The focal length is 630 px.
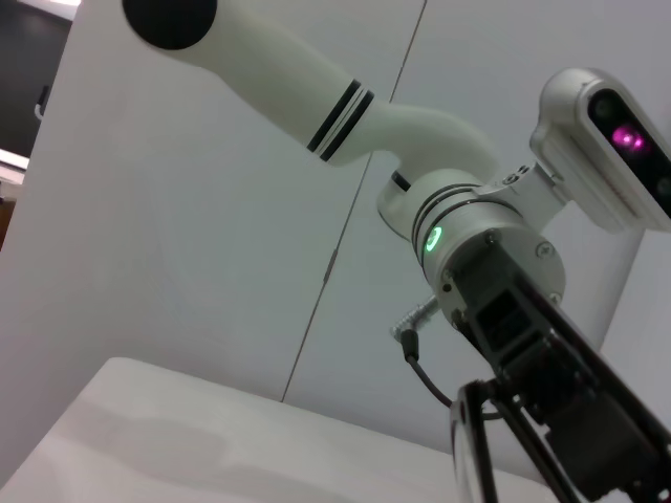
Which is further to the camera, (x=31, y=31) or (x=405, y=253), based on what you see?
(x=31, y=31)

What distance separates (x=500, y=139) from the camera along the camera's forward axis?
0.790 meters

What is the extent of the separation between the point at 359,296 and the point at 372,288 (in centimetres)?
1.9

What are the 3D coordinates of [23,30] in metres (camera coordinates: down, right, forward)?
(-1.321, -1.891, 3.797)

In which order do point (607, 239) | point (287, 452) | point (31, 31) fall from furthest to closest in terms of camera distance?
point (31, 31)
point (607, 239)
point (287, 452)

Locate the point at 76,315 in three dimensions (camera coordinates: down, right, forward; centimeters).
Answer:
(7.4, -31.4, 75.4)

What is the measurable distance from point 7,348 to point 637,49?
0.843m

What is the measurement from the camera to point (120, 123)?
733 mm

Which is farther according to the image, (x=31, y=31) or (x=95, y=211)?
(x=31, y=31)

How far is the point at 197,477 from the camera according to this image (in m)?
0.537

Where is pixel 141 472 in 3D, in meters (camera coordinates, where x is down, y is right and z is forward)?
(0.174, -0.161, 0.510)

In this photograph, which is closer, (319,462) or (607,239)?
(319,462)

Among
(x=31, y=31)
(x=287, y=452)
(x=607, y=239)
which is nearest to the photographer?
(x=287, y=452)

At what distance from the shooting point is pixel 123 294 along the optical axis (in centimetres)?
75.7

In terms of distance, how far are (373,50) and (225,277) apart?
0.324 metres

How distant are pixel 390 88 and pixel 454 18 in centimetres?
11.3

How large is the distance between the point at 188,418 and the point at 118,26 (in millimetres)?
439

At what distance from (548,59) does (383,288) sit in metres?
0.347

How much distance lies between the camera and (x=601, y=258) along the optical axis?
2.722ft

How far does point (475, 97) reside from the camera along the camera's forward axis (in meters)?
0.779

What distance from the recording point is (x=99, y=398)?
61.6cm

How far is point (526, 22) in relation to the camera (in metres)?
0.775

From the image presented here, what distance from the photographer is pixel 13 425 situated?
29.93 inches
